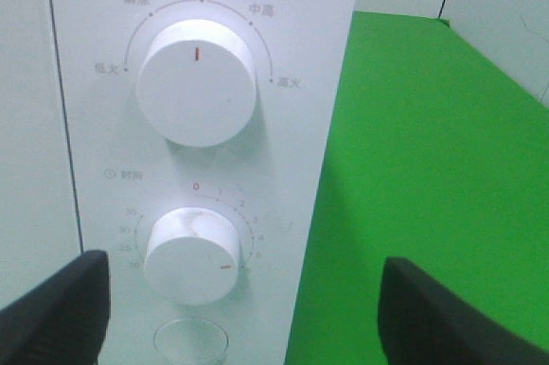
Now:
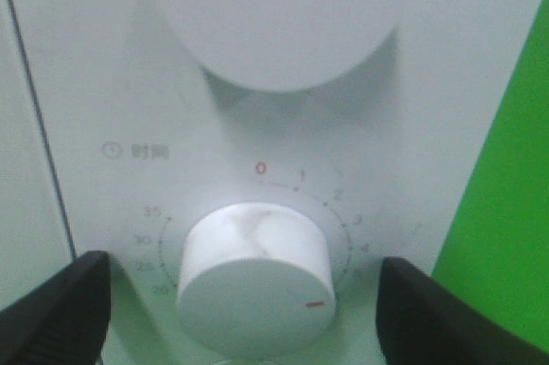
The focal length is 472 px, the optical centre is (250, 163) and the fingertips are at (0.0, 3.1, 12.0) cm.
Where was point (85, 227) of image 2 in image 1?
[89, 221]
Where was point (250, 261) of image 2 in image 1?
[186, 239]
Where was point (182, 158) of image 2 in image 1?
[150, 179]
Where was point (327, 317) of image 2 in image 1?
[233, 276]
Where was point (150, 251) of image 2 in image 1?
[129, 237]
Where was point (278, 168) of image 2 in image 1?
[206, 187]
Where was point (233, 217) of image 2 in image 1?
[179, 215]
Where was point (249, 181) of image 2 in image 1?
[189, 194]
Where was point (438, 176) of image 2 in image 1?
[298, 193]
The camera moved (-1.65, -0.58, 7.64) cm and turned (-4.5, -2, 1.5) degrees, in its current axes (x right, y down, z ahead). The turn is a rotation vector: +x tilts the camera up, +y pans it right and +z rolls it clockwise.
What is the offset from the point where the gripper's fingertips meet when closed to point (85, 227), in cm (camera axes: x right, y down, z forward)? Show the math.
Same point in image 1: (89, 221)
Lens distortion: small
Without the rotation = (89, 221) rotated by (4.5, 2, -1.5) degrees = (109, 187)
Disparity in y = 187 - 227 = -40 px
Pixels from centre = 187 - 163 = 24 px
Depth = (focal length * move down - pixels from centre * move ahead) / disparity = (472 * (-0.58) - 24 * 7.64) / (-40) = (-273.76 - 183.36) / (-40) = -457.12 / (-40) = 11.4 cm
Right of the camera = (x - centre x) * depth / focal length = (85 - 250) * 11.4 / 472 = -4.0 cm
Down from the camera = (y - centre y) * depth / focal length = (227 - 163) * 11.4 / 472 = 1.5 cm
Offset = (right, down, depth) - fingertips = (-4.0, 1.5, 11.4) - (0.0, 3.1, 12.0) = (-4.0, -1.6, -0.6) cm
Between the fingers? maybe
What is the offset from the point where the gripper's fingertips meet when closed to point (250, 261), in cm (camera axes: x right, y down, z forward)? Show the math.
Same point in image 1: (186, 239)
Lens distortion: small
Without the rotation = (186, 239) rotated by (4.5, 2, -1.5) degrees = (205, 203)
Disparity in y = 203 - 261 = -58 px
Pixels from centre = 203 - 163 = 40 px
Depth = (focal length * move down - pixels from centre * move ahead) / disparity = (472 * (-0.58) - 40 * 7.64) / (-58) = (-273.76 - 305.6) / (-58) = -579.36 / (-58) = 10.0 cm
Right of the camera = (x - centre x) * depth / focal length = (250 - 250) * 10.0 / 472 = 0.0 cm
Down from the camera = (y - centre y) * depth / focal length = (261 - 163) * 10.0 / 472 = 2.1 cm
Offset = (right, down, depth) - fingertips = (0.0, 2.1, 10.0) - (0.0, 3.1, 12.0) = (0.0, -1.0, -2.0) cm
Between the fingers? maybe
